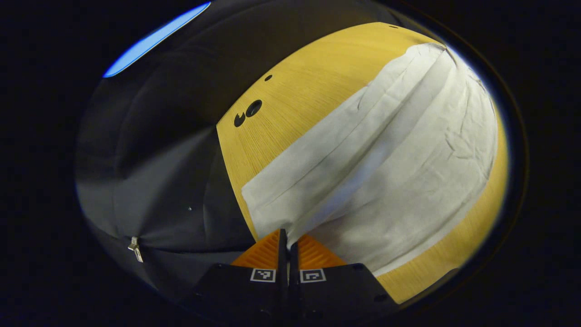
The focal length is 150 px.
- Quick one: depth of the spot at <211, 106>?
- It's about 14.4 inches away.
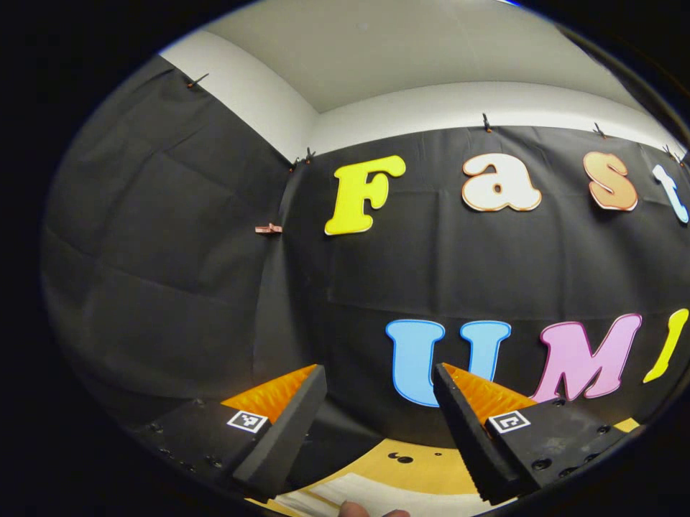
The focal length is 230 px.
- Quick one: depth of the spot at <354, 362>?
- It's about 25.0 inches away.
